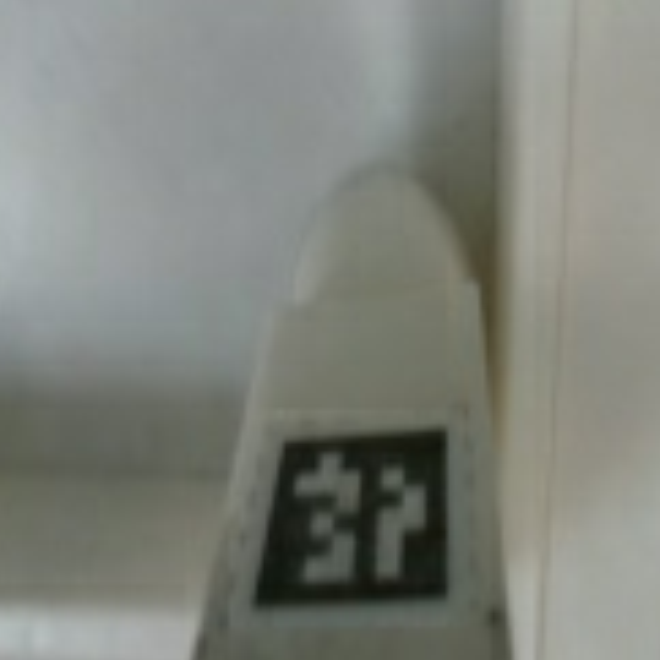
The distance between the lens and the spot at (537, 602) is 138 mm.
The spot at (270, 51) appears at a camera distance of 147 mm.
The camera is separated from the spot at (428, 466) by 98 mm.
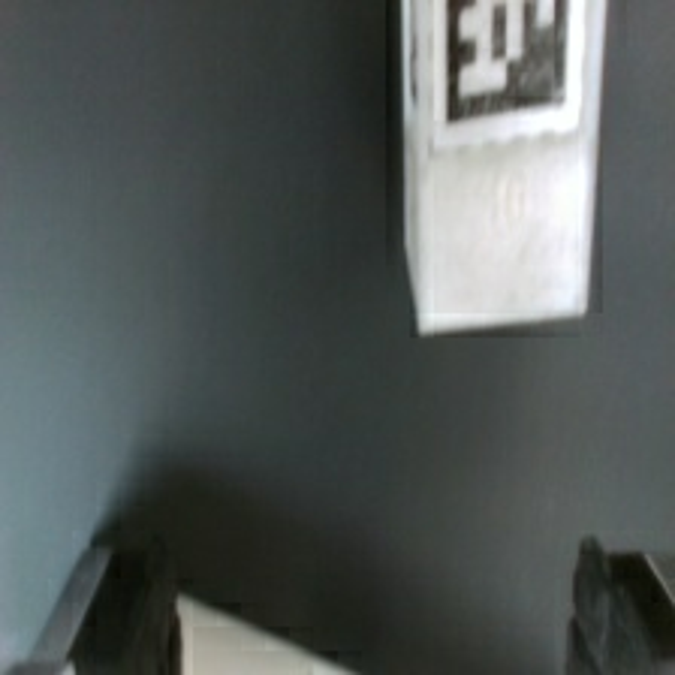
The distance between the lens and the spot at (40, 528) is 137 mm.
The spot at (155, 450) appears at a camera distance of 130 mm.
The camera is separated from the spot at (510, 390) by 124 mm.
